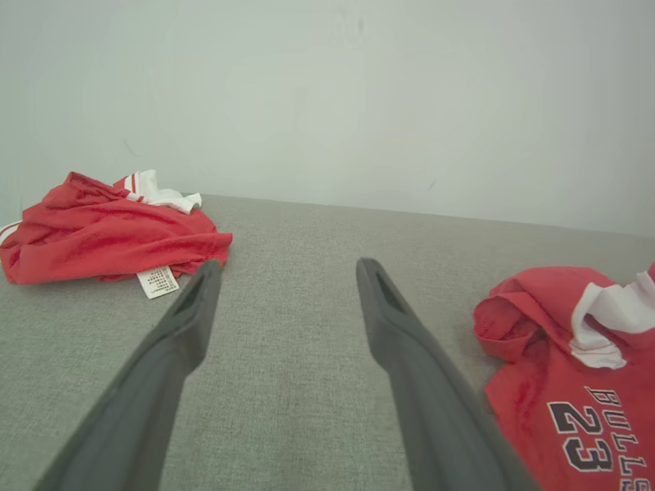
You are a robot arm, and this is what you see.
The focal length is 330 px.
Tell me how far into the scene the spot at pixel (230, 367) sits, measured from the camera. Around 22.0cm.
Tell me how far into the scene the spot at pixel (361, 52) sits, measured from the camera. Around 56.5cm.
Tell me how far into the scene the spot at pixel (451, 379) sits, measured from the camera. Around 7.2cm.
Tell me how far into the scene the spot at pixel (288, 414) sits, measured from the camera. Around 20.0cm.
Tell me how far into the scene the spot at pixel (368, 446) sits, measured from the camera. Around 19.4cm.
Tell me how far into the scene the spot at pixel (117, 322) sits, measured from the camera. Around 23.6cm.
